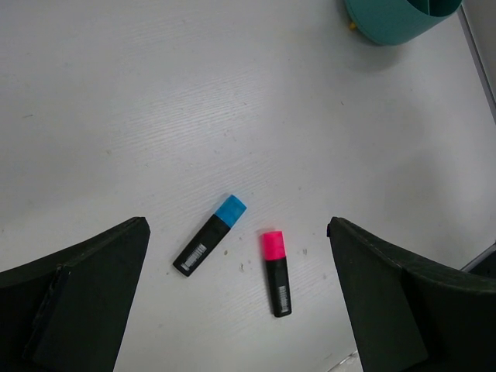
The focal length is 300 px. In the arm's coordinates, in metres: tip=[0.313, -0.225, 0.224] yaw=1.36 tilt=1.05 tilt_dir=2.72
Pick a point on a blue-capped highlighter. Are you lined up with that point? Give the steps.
Blue-capped highlighter: at (222, 220)
Spot straight below the gripper: (181, 226)
Offset right in the picture ≈ 0.044 m
Offset up in the picture ≈ 0.007 m
Picture right, in the arm's axes = (cos(yaw), sin(yaw)) = (cos(1.36), sin(1.36)) = (0.209, 0.978)
Picture up, in the arm's axes = (-sin(yaw), cos(yaw)) = (-0.978, 0.209)
Move = offset right × picture right + offset up × picture up = 0.044 × (0.209, 0.978) + 0.007 × (-0.978, 0.209) = (0.002, 0.044) m
New position = tip + move = (0.313, -0.225) + (0.002, 0.044) = (0.315, -0.181) m
Length of the move = √(0.002² + 0.044²) = 0.044 m
Lined up (within 0.02 m)? 0.044 ≥ 0.02, so no
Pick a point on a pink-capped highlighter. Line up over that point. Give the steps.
Pink-capped highlighter: at (273, 242)
Spot straight below the gripper: (181, 226)
Offset right in the picture ≈ 0.109 m
Offset up in the picture ≈ -0.019 m
Picture right, in the arm's axes = (cos(yaw), sin(yaw)) = (cos(1.36), sin(1.36)) = (0.209, 0.978)
Picture up, in the arm's axes = (-sin(yaw), cos(yaw)) = (-0.978, 0.209)
Move = offset right × picture right + offset up × picture up = 0.109 × (0.209, 0.978) + (-0.019) × (-0.978, 0.209) = (0.041, 0.103) m
New position = tip + move = (0.313, -0.225) + (0.041, 0.103) = (0.354, -0.122) m
Length of the move = √(0.041² + 0.103²) = 0.111 m
Already lined up (within 0.02 m)? 0.111 ≥ 0.02, so no
